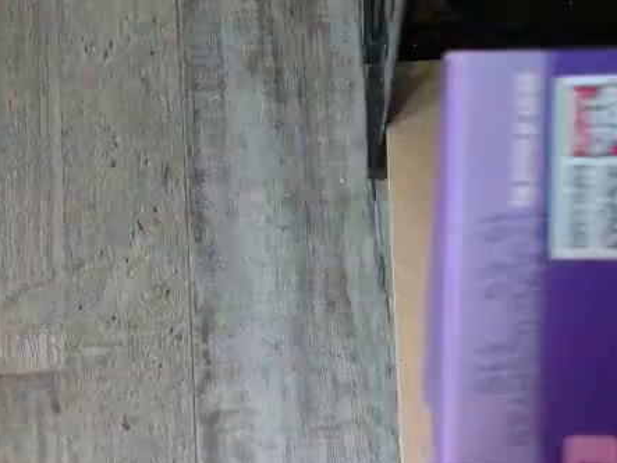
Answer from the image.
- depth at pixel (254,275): 387 millimetres
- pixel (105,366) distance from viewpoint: 383 millimetres
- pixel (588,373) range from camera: 112 millimetres
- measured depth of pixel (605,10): 267 millimetres
